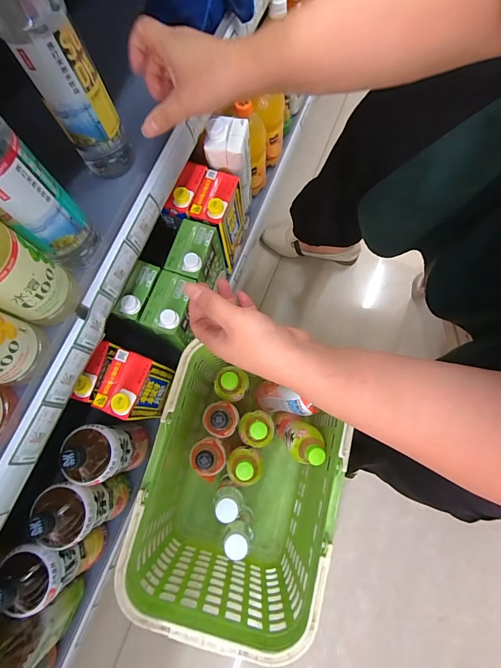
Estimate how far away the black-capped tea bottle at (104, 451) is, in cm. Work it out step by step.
Opposite edges: (59, 454), (147, 454)
True size ≈ 13.7 cm
Size in the image = 147 − 59 = 88 px
Focal length ≈ 340 px
Depth = focal length × true size / size in the image = 340 × 13.7 / 88 = 52.9 cm
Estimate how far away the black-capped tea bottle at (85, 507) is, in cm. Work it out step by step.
Opposite edges: (30, 538), (125, 475)
True size ≈ 17.0 cm
Size in the image = √((125 − 30)² + (538 − 475)²) = 114 px
Depth = focal length × true size / size in the image = 340 × 17.0 / 114 = 50.7 cm
